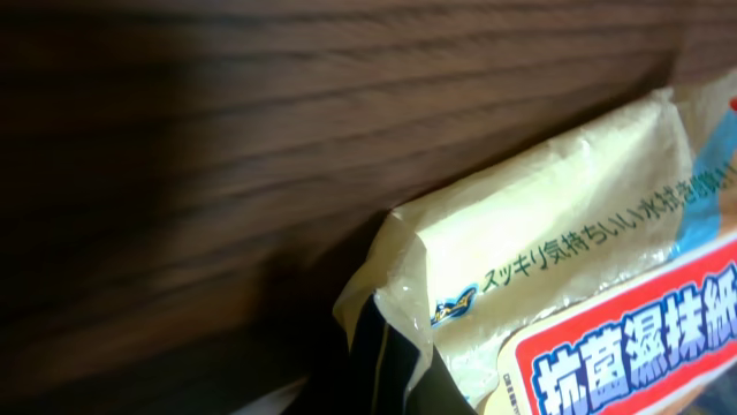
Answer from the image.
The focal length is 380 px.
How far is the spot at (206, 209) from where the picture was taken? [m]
0.065

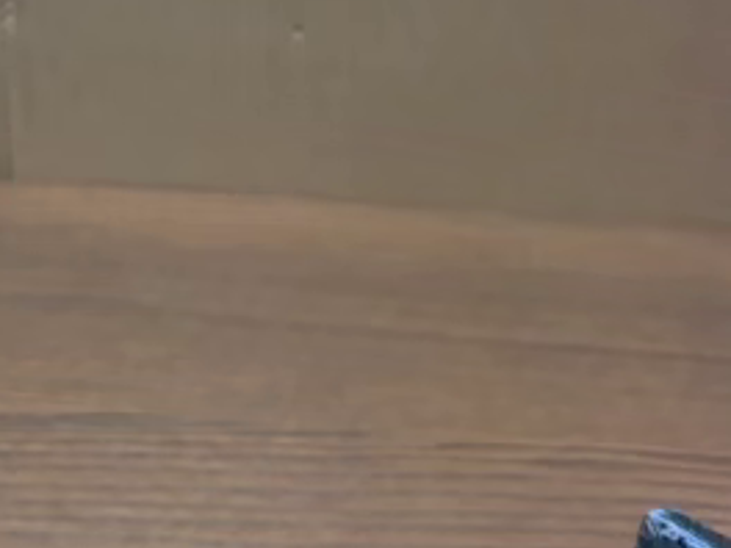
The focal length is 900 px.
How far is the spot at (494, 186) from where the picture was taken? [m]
0.660

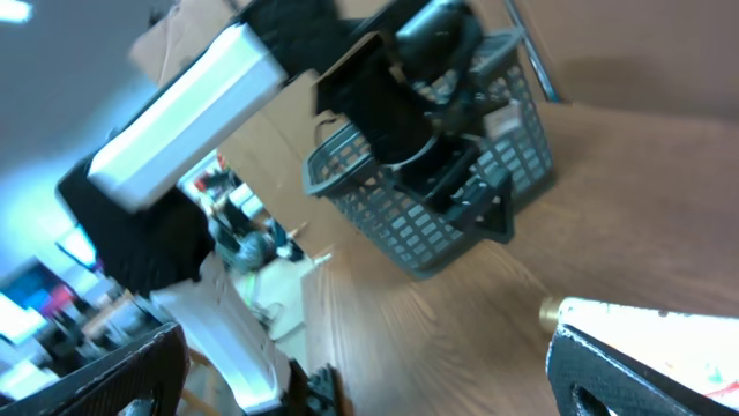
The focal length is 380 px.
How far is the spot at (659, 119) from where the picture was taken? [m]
0.663

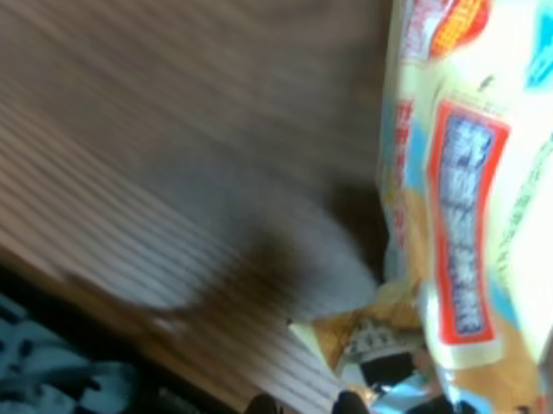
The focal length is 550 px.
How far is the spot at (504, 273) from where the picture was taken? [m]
0.208

